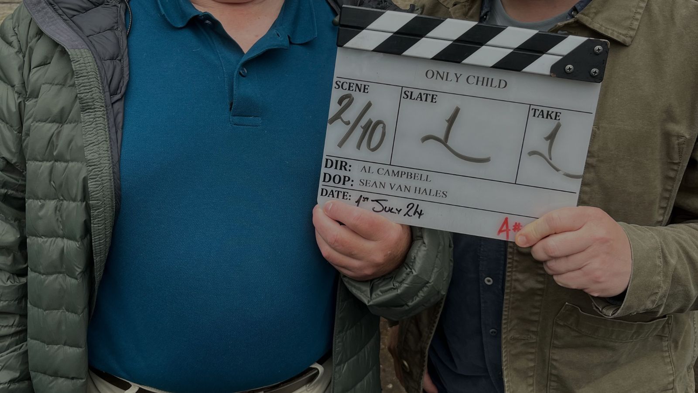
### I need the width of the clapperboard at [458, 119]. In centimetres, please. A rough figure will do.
about 29 cm

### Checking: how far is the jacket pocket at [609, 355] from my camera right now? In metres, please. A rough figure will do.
about 1.11 m

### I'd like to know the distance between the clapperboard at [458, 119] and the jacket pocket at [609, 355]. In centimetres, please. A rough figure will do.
about 38 cm

